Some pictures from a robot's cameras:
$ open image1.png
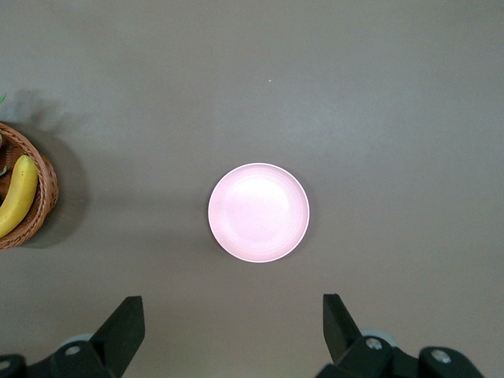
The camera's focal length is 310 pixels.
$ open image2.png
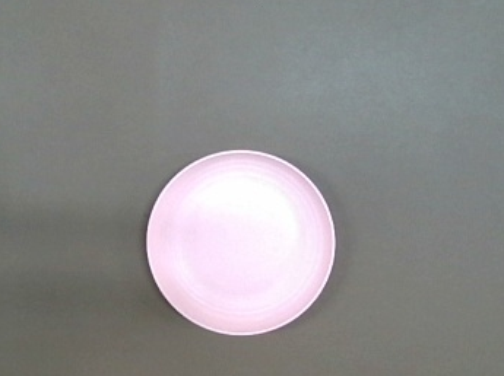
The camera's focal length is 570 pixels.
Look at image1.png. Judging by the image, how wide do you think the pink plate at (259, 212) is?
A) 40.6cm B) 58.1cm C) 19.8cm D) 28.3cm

C)

